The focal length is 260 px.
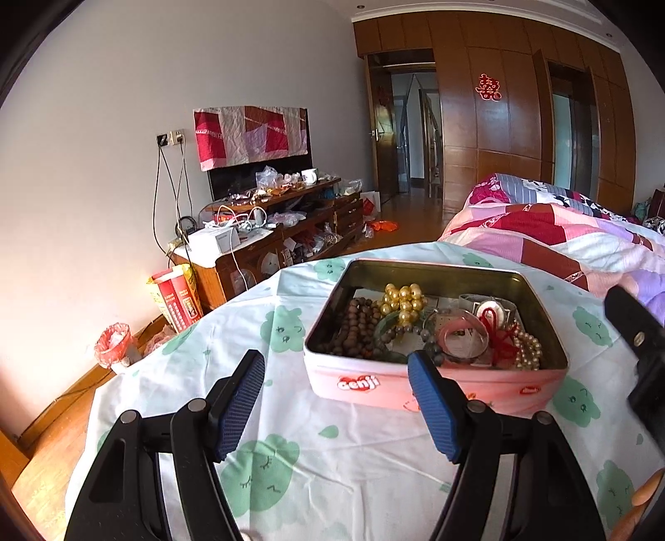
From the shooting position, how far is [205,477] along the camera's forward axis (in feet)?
0.14

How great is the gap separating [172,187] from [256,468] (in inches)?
57.62

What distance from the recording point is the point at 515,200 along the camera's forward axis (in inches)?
38.08

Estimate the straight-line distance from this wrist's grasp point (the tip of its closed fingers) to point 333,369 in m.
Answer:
0.04

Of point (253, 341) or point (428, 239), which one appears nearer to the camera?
point (253, 341)

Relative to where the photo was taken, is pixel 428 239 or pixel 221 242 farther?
pixel 428 239

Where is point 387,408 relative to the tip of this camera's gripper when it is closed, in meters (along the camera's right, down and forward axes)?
(0.039, 0.054, 0.040)

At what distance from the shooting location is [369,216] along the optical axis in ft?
8.53

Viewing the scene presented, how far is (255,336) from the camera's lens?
0.24 meters

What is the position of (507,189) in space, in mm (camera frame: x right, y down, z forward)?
(870, -494, 1007)

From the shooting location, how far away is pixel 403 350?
0.653 feet

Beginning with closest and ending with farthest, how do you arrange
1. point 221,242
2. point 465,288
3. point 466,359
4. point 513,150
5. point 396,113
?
point 466,359 → point 465,288 → point 221,242 → point 513,150 → point 396,113

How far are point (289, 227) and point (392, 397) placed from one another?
1.32 meters

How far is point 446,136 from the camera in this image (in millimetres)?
2407

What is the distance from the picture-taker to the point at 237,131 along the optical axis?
3.909 feet

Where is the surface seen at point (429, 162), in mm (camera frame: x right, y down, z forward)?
(1524, -2004, 3574)

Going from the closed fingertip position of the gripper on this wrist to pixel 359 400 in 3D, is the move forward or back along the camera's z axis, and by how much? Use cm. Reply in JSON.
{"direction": "forward", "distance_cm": 4.4}

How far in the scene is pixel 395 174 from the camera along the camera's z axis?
11.620 ft

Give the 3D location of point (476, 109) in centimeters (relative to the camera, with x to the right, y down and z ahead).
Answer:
(158.0, -198.3, 202.0)

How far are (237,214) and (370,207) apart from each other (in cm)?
176.2

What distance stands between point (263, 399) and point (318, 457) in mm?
67

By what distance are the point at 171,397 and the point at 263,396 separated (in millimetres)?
84

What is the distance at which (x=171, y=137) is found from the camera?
1.02 metres

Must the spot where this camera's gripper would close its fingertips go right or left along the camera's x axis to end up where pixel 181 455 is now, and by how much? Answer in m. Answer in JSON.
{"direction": "left", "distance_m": 0.041}

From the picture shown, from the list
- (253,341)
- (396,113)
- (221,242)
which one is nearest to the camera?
(253,341)

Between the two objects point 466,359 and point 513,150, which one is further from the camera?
point 513,150

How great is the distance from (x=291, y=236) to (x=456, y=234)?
3.188ft
